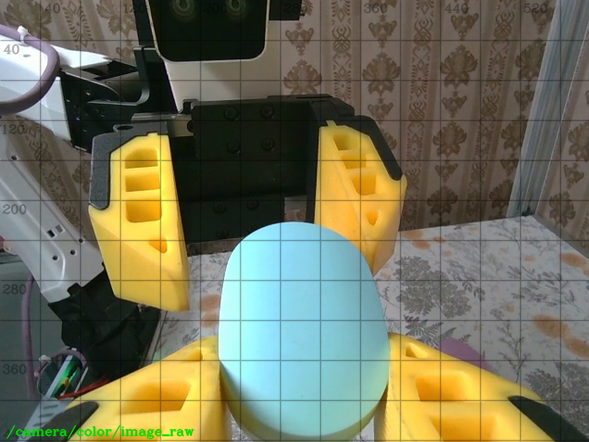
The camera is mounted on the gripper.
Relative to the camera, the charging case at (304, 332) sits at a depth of 79 mm.
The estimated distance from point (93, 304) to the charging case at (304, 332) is 410 mm.
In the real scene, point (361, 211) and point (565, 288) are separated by 583 mm, point to point.
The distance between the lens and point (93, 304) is 411 mm.
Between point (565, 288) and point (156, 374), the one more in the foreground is point (156, 374).
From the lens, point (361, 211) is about 123 mm away.
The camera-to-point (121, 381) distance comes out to 70 mm.
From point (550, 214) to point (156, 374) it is 864 mm.
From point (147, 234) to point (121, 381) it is 47 mm.
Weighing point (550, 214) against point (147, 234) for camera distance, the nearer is point (147, 234).
